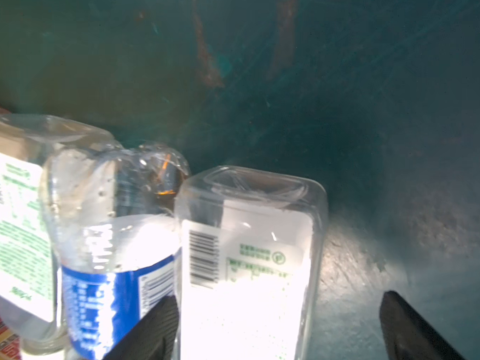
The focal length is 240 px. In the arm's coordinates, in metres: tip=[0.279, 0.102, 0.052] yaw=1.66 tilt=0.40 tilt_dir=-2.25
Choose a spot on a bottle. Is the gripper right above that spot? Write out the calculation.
Bottle: pixel (251, 218)
Where the gripper would land: (269, 302)
Gap right in the picture: about -0.008 m
Gap up in the picture: about 0.033 m
Picture right, in the arm's axes = (cos(yaw), sin(yaw)) = (cos(1.66), sin(1.66)) = (-0.089, 0.996)
Picture up, in the arm's axes = (-sin(yaw), cos(yaw)) = (-0.996, -0.089)
Move = gap right * picture right + gap up * picture up = -0.008 * (-0.089, 0.996) + 0.033 * (-0.996, -0.089) = (-0.032, -0.011) m
Goal = tip + move = (0.279, 0.102) + (-0.032, -0.011) = (0.247, 0.091) m
Length of the move = sqrt((-0.032)^2 + (-0.011)^2) = 0.034 m
Lined up (within 0.02 m)? 0.034 >= 0.02, so no
